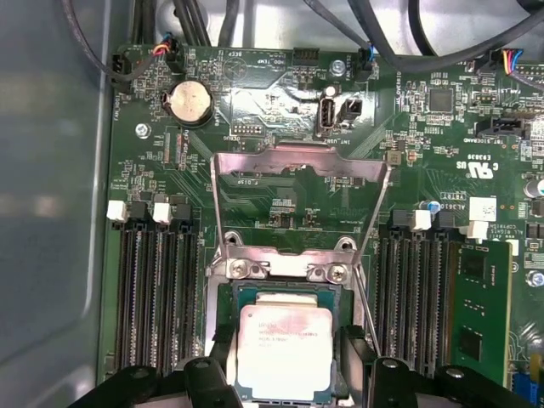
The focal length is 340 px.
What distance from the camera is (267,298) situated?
0.515ft

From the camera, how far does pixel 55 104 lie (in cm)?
12.8

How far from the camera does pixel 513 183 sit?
0.164 meters

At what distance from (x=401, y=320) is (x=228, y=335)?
0.083m

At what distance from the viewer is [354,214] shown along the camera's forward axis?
16.4 centimetres

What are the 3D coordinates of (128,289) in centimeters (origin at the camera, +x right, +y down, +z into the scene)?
(-6.8, 3.9, 16.2)

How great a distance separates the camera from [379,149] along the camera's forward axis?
16.5cm

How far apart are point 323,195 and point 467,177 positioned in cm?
7.1

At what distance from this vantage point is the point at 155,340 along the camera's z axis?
0.162 m

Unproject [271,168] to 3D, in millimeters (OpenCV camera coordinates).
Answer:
(1, -19, 162)

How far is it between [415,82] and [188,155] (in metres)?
0.118

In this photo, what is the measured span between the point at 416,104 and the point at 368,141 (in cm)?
3.0

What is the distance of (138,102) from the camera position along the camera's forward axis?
167 mm

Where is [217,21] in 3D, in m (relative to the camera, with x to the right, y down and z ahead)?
(-0.029, -0.102, 0.184)

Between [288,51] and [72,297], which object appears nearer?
[72,297]

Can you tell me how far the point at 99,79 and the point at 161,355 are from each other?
135 mm

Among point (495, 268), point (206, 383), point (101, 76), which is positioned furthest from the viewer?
point (101, 76)

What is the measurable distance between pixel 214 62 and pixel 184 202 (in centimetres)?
7.1

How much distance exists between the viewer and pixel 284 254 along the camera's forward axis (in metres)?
0.159

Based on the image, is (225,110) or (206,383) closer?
(206,383)

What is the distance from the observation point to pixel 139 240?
6.35 inches

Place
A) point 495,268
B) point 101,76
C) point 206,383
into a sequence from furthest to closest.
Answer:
point 101,76
point 495,268
point 206,383
